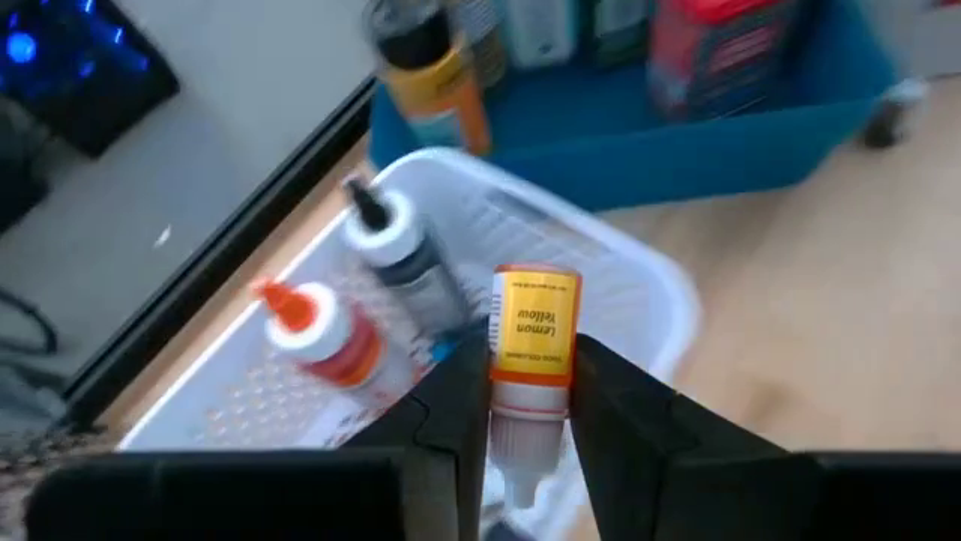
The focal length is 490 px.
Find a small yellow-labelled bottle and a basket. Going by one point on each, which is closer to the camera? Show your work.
Small yellow-labelled bottle: at (535, 299), depth ~ 9.4 cm
Basket: at (242, 403), depth ~ 21.9 cm
Depths: 9.4 < 21.9
Closer to the camera: small yellow-labelled bottle
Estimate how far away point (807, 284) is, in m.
0.245
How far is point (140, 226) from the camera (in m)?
1.612
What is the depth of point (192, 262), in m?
0.317
